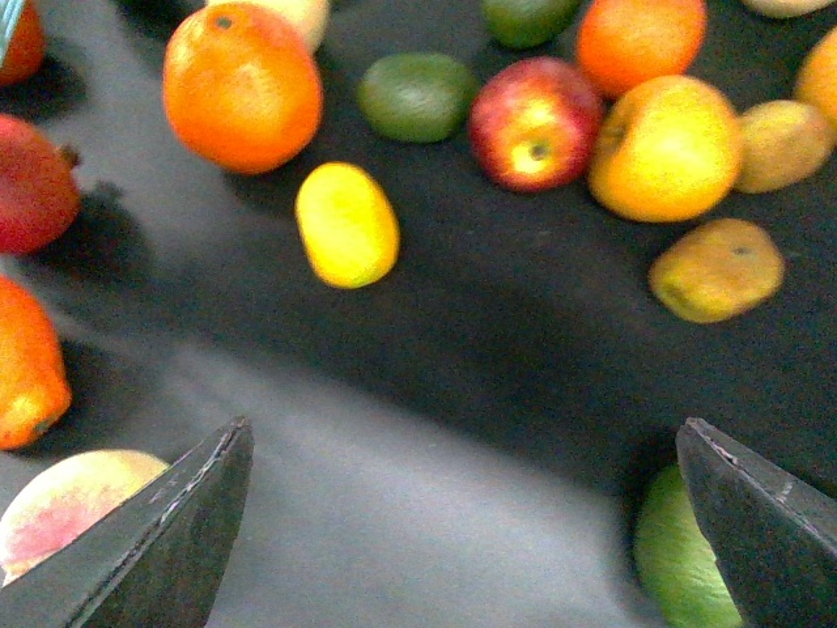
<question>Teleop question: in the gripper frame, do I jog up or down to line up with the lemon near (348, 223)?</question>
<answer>Go down.</answer>
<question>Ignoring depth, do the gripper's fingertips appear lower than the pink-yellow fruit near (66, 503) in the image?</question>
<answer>No.</answer>
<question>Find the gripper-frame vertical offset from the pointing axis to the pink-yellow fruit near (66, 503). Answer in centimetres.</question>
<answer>Shift 11 centimetres down.</answer>
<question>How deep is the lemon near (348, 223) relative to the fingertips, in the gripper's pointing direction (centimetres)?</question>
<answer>Approximately 21 centimetres.</answer>
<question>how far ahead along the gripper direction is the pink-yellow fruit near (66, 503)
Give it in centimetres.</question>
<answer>8 centimetres ahead.</answer>
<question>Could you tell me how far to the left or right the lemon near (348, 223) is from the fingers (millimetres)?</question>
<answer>About 49 millimetres to the left.</answer>
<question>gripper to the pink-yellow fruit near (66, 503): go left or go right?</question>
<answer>Left, I think.</answer>
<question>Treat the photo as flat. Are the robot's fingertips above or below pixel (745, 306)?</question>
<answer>In the photo, the robot's fingertips are below pixel (745, 306).</answer>
